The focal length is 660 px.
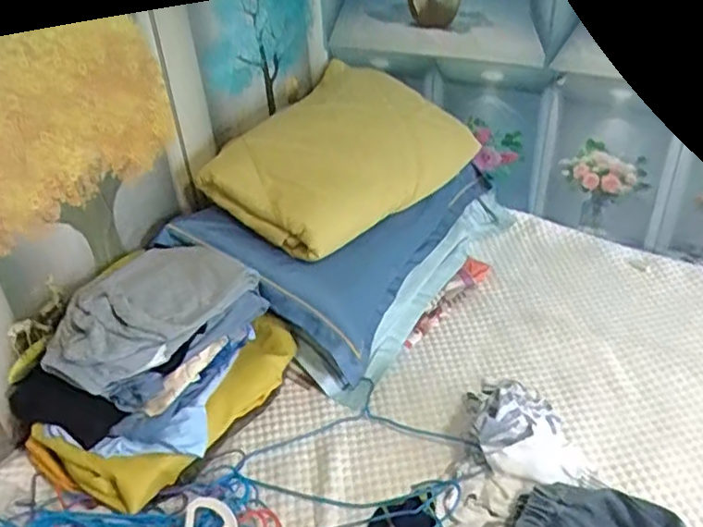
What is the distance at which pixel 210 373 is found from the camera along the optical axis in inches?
43.90

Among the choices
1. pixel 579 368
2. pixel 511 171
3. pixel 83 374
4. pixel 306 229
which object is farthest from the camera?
pixel 511 171

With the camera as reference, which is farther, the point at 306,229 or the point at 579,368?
the point at 579,368

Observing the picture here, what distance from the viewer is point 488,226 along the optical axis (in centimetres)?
159.4

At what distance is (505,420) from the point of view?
105.1cm

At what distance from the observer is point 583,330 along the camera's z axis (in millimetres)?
1362

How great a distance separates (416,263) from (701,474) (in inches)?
24.87

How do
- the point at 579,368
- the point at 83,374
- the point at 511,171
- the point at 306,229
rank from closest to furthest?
1. the point at 83,374
2. the point at 306,229
3. the point at 579,368
4. the point at 511,171

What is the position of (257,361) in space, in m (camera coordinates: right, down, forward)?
(-0.173, 0.180, 1.215)

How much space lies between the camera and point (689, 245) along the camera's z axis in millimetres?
1488

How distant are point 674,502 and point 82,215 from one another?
107.4 cm

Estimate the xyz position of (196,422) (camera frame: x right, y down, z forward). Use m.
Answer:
(-0.245, 0.251, 1.045)

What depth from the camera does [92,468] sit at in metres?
1.004

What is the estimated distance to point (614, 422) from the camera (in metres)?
1.183

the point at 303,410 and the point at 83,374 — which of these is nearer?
the point at 83,374

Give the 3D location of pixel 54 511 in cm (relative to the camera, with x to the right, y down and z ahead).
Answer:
(-46.5, 38.9, 103.4)

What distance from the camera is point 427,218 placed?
1.378 m

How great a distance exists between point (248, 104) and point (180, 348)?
23.65 inches

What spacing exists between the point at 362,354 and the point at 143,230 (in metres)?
0.481

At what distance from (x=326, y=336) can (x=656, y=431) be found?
1.981 feet

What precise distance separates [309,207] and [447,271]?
1.243 feet

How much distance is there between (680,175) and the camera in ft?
4.592

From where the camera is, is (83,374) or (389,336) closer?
(83,374)
